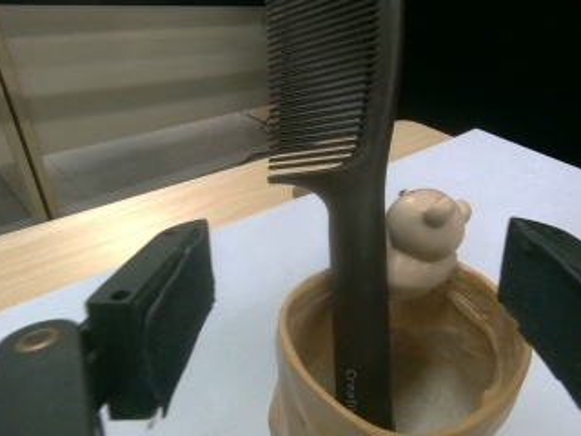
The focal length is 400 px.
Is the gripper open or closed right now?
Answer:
Open
From where the camera is, is pixel (x=265, y=202) the more distant one compared to the light bear cup at (x=405, y=362)? Return a boolean.
Answer:
True
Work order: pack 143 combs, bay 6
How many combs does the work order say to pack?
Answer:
143 combs
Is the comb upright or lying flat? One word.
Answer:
Upright
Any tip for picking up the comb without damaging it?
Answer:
Grip the handle, not the teeth
